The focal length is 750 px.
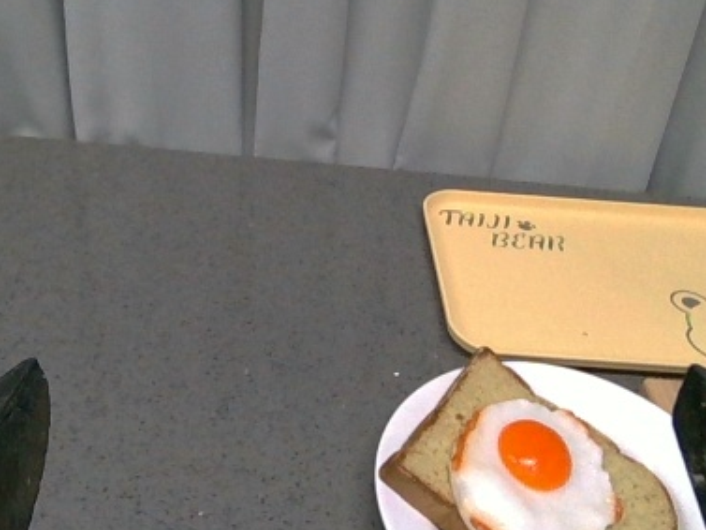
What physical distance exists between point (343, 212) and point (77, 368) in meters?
0.293

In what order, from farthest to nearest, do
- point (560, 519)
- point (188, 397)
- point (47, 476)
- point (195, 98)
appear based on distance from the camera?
point (195, 98) → point (188, 397) → point (47, 476) → point (560, 519)

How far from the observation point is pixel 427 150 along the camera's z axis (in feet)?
2.479

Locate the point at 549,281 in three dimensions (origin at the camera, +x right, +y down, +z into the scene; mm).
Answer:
(160, 14, 630)

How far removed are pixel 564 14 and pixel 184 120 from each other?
0.370 m

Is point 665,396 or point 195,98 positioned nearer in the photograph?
point 665,396

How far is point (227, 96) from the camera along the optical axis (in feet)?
2.364

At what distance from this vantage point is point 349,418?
1.561 feet

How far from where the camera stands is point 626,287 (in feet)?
2.086

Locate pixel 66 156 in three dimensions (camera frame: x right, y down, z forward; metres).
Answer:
(-0.286, -0.108, 0.721)

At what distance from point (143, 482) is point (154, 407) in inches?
2.31

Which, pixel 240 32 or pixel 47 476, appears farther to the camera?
pixel 240 32

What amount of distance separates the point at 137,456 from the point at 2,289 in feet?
0.662

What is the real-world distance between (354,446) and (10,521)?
1.258 ft

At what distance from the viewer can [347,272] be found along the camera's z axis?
0.612 metres

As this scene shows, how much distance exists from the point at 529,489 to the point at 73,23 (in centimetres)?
57.6

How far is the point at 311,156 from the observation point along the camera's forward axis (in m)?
0.762

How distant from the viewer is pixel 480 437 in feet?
1.258

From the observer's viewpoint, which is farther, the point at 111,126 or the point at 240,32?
the point at 111,126

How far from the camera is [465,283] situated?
613mm

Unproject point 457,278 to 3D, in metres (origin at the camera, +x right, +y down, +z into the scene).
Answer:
(0.084, 0.010, 0.619)

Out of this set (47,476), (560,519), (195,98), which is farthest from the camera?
(195,98)

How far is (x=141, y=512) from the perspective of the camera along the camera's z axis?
1.306 feet
